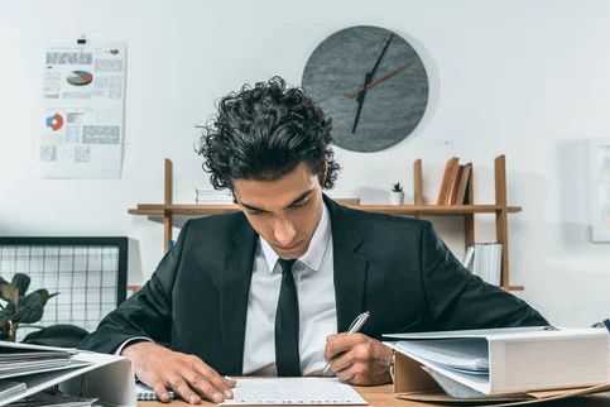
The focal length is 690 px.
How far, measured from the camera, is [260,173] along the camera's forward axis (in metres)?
1.34

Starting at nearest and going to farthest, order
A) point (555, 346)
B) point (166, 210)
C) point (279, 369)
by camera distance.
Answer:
point (555, 346) → point (279, 369) → point (166, 210)

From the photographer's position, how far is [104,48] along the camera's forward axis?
3000 millimetres

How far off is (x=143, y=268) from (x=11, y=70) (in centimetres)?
105

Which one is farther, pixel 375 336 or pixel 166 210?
pixel 166 210

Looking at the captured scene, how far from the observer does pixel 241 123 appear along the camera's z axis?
4.64 feet

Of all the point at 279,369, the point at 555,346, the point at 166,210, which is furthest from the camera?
the point at 166,210

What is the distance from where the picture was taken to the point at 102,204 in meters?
2.93

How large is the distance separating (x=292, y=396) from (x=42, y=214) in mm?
2238

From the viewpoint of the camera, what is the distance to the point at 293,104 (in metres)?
1.49

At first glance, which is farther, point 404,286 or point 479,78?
point 479,78

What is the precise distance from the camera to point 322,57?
301 cm

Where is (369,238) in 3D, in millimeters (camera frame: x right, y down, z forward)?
(148, 80, 1589)

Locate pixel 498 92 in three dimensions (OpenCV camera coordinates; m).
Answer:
(0.84, -0.48, 3.00)

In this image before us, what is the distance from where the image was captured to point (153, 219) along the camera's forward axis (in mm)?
2921

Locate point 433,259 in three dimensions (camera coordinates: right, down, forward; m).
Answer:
(0.29, 0.13, 1.57)

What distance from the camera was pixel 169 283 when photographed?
63.6 inches

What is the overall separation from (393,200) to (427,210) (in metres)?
0.15

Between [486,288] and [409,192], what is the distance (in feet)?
4.76

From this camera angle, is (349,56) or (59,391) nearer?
(59,391)

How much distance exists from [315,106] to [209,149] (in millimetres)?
262

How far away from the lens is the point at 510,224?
293cm

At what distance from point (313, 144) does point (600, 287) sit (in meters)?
1.99
